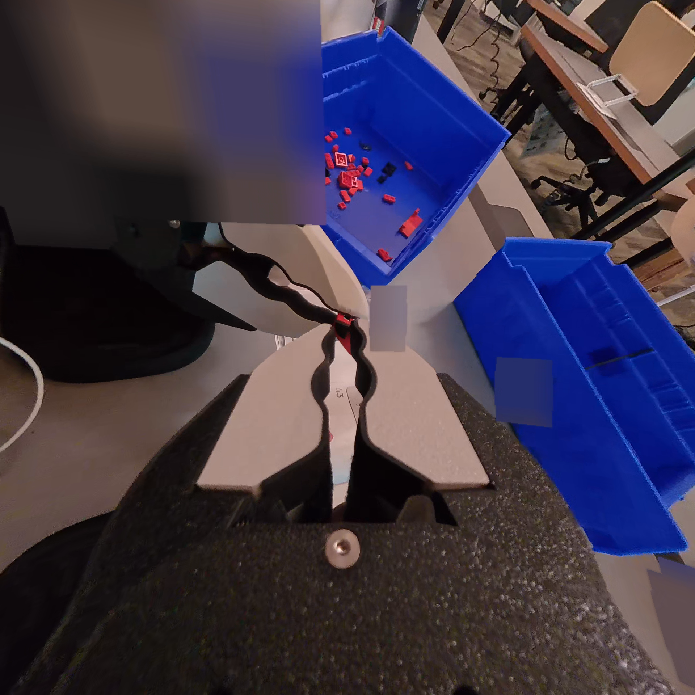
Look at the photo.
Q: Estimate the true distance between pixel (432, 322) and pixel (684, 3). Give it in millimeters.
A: ~3778 mm
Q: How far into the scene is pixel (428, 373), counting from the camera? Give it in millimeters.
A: ~95 mm
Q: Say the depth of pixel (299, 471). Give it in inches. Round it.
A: ~3 in
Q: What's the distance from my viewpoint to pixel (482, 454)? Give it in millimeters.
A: ~69 mm
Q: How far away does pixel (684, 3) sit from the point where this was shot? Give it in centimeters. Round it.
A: ~209 cm
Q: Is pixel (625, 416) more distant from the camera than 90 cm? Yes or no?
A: no
